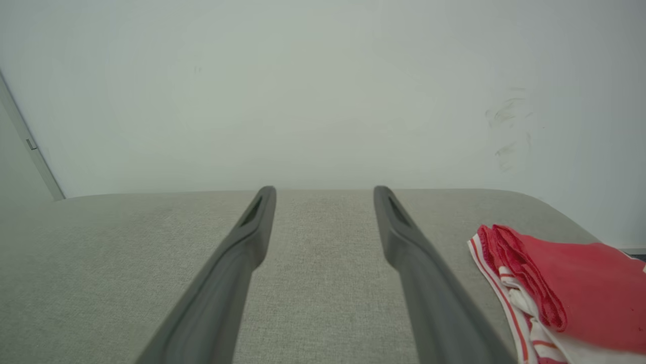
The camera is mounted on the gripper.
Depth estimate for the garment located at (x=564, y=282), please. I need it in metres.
Around 0.204 m.
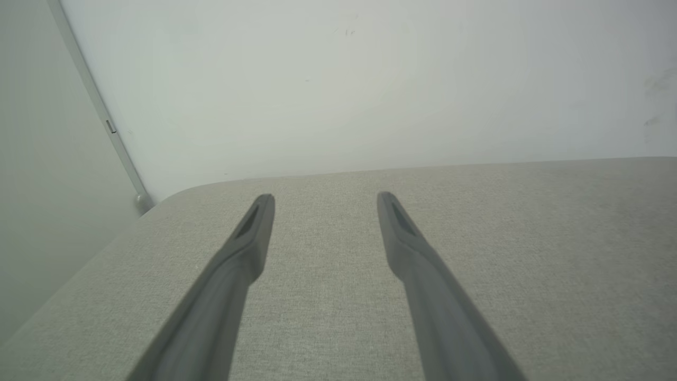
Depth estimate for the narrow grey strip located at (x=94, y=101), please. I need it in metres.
Around 0.654 m.
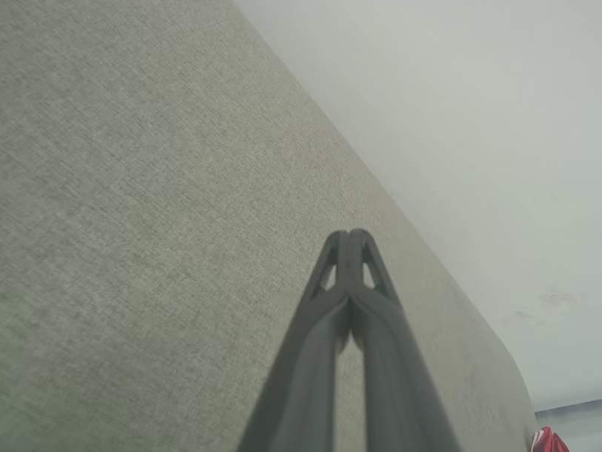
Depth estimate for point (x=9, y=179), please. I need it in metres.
Around 0.160 m.
